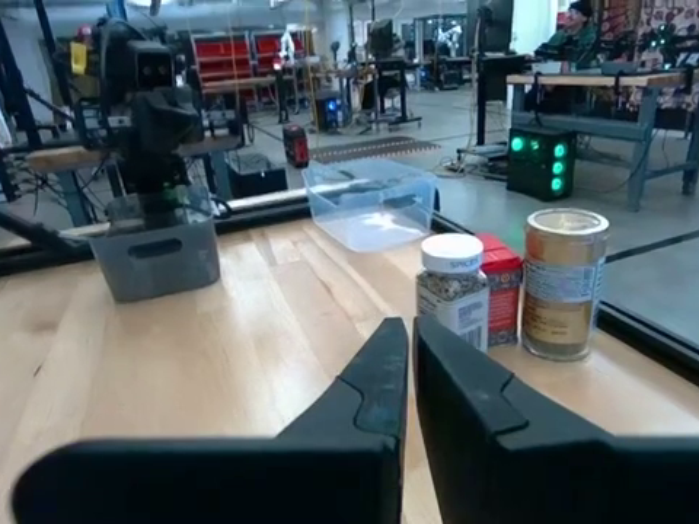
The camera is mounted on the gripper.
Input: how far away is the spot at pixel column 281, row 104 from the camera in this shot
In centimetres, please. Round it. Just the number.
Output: 496
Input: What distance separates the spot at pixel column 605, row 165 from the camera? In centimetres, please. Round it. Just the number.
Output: 420
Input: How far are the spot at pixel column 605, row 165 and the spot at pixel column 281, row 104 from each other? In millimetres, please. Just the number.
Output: 3196
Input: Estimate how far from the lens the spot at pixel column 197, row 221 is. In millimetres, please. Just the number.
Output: 536
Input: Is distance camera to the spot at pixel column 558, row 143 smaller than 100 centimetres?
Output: no
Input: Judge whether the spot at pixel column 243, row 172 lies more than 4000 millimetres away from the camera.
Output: no
